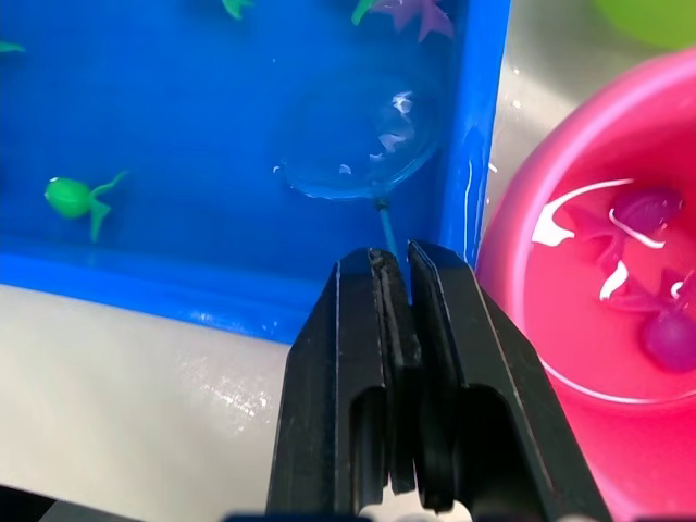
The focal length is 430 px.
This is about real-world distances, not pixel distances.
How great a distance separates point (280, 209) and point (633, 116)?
0.401 feet

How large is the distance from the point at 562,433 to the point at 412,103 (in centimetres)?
13.7

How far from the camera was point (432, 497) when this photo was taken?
2.43 inches

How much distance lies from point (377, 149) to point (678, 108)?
3.64 inches

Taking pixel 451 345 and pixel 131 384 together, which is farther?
pixel 131 384

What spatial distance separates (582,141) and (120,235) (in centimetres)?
18.9

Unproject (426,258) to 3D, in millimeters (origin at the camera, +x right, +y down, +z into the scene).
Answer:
(14, 0, 79)

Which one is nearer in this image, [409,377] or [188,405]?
[409,377]

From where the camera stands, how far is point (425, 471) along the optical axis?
61 mm

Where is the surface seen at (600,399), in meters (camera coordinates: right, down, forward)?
(0.092, 0.052, 0.154)

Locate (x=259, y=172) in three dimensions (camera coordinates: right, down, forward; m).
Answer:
(-0.037, -0.035, 0.177)

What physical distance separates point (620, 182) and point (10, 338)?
0.959 feet

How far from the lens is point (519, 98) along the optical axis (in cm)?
17.4

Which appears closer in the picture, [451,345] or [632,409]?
[451,345]

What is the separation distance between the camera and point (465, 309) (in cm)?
6.6

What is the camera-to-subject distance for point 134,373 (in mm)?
207

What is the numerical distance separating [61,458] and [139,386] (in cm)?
5.8

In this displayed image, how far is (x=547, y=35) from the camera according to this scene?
17.8 centimetres

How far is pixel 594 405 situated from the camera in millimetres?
152

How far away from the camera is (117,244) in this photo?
199 millimetres

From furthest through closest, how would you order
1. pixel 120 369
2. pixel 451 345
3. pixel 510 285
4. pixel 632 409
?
pixel 120 369
pixel 632 409
pixel 510 285
pixel 451 345

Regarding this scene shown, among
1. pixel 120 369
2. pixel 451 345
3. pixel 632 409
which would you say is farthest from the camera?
pixel 120 369

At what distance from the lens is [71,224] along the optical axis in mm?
198
